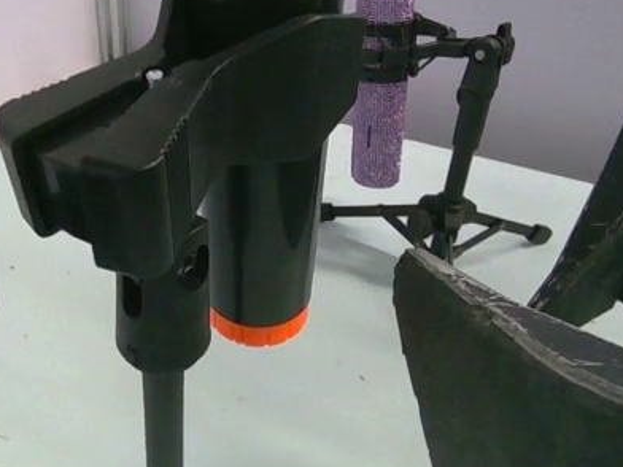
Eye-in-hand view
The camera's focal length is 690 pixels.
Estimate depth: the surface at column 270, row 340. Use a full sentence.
The surface at column 270, row 340 is at a depth of 21 centimetres.
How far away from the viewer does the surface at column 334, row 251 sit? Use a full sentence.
From the lens, the surface at column 334, row 251 is about 58 centimetres away.
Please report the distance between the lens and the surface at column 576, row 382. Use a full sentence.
In this image, the depth of the surface at column 576, row 382 is roughly 8 centimetres.
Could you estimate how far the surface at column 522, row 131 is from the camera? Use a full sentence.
The z-distance from the camera to the surface at column 522, row 131 is 76 centimetres.
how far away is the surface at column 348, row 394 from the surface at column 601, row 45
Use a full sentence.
The surface at column 348, row 394 lies at a distance from the surface at column 601, row 45 of about 44 centimetres.
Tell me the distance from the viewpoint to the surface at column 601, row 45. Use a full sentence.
In camera coordinates, the surface at column 601, row 45 has a depth of 69 centimetres.
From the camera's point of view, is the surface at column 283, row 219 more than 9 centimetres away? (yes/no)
yes
